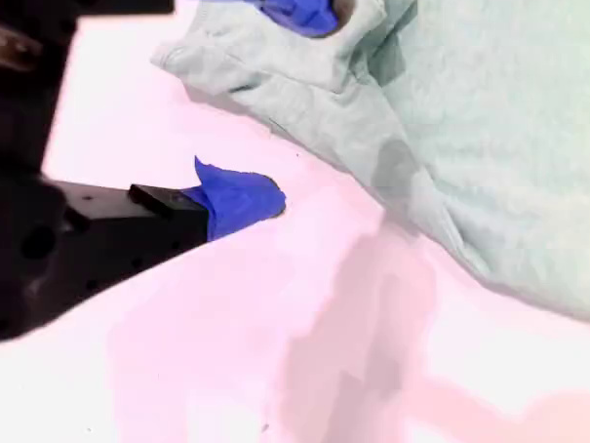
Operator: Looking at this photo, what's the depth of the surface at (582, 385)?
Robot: 12.0 cm.
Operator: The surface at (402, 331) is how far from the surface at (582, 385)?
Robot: 5.6 cm.
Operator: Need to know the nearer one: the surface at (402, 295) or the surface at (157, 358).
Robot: The surface at (402, 295).
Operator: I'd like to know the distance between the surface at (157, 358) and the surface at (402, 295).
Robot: 16.1 cm.
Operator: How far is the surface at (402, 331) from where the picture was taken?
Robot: 15.6 cm.
